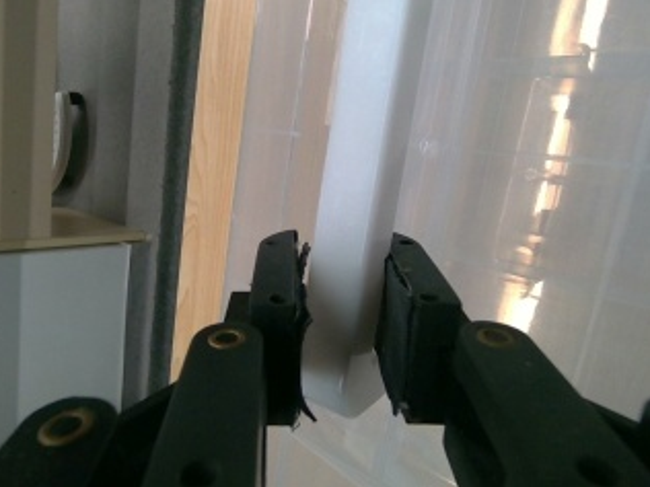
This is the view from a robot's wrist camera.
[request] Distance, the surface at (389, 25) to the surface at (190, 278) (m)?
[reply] Around 0.428 metres
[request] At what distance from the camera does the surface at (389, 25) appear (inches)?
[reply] Around 3.5 inches
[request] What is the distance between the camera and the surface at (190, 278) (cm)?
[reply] Around 47.7 centimetres
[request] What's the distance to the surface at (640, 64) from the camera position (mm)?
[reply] Around 254 millimetres
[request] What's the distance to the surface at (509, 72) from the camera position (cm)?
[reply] Around 29.0 centimetres
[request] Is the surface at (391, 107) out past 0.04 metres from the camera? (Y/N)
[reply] Y
